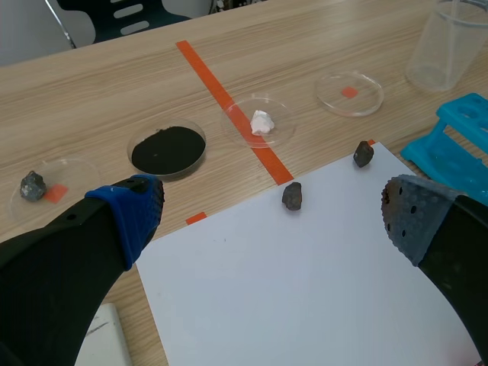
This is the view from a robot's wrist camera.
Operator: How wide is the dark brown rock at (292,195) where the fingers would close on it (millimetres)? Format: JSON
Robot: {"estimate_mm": 19}
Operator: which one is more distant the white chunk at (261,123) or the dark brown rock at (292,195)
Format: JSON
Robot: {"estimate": "white chunk"}
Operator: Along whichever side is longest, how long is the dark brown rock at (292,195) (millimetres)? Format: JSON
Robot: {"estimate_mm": 26}
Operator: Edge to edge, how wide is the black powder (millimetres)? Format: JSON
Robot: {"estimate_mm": 79}
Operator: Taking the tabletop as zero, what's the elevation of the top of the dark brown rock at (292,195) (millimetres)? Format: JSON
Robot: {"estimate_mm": 18}
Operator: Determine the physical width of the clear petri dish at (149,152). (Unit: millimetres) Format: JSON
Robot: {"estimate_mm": 88}
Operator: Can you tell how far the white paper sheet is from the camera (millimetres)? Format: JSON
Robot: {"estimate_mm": 258}
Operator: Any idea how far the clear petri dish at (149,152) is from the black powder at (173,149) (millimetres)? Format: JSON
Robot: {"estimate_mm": 27}
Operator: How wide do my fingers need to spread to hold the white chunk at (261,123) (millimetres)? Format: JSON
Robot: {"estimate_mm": 27}
